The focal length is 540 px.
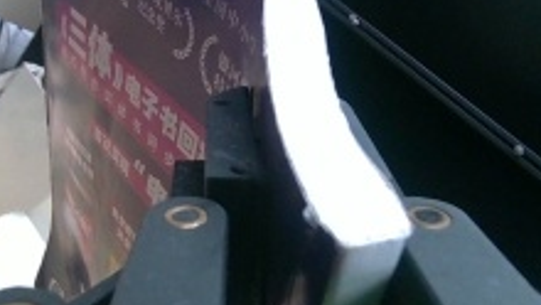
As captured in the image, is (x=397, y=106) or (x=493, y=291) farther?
(x=397, y=106)

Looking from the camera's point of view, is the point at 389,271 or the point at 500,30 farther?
the point at 500,30

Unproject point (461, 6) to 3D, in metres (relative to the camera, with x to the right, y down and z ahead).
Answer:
(0.451, -0.351, 1.295)

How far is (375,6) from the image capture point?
1.40 meters

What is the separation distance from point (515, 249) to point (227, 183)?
4.241 ft

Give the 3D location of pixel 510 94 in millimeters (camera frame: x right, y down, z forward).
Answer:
(532, -132, 1242)

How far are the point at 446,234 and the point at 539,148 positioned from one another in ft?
4.18

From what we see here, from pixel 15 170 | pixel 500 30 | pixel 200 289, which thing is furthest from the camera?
pixel 500 30

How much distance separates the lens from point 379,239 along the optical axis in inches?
2.57

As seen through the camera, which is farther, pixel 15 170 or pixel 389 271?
pixel 15 170

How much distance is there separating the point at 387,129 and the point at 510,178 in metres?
0.29

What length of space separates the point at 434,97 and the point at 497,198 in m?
0.27

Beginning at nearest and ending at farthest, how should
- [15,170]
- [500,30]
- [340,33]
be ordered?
[15,170]
[500,30]
[340,33]

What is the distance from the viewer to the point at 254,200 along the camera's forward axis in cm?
7.9

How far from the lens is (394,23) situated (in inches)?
54.09

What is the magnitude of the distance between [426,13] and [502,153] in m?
0.38

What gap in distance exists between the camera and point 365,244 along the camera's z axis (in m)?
0.07

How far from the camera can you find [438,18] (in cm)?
131.9

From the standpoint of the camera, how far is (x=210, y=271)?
0.204 ft

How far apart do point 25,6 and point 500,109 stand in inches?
61.03

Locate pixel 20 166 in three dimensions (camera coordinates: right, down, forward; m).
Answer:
(-0.185, 0.011, 0.382)

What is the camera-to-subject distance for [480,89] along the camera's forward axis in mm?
1269

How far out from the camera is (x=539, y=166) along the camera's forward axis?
1.22 m
